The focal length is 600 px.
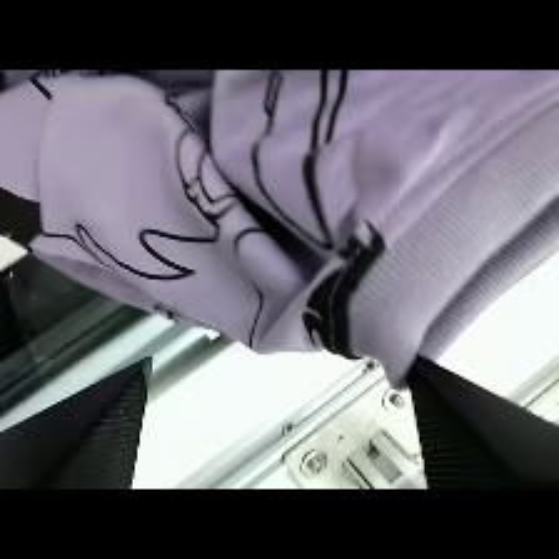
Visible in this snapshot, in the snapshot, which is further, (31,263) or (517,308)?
(517,308)

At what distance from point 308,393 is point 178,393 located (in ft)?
0.293

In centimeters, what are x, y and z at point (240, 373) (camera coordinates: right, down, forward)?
(-1.3, 5.3, 37.8)

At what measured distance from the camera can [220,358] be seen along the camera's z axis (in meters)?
0.370

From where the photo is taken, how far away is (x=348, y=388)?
0.407m

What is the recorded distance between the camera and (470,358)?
0.441 metres

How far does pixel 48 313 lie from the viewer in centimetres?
32.5

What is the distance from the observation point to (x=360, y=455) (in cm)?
42.1

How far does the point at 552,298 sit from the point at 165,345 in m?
0.294

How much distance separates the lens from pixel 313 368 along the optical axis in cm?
39.6

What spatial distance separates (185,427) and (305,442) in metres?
0.085

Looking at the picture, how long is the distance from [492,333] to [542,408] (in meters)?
0.088

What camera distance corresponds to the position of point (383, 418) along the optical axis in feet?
1.390

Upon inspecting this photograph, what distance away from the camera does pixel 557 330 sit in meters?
0.464

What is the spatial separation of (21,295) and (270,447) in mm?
188

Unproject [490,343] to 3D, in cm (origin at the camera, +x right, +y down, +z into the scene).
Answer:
(17.0, 4.0, 44.4)

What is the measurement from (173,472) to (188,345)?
88 mm

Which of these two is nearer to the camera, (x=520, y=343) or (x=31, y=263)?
(x=31, y=263)

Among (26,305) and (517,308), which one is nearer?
(26,305)

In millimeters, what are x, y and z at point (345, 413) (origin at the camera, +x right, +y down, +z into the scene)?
(58, 85, 412)

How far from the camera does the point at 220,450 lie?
391 millimetres
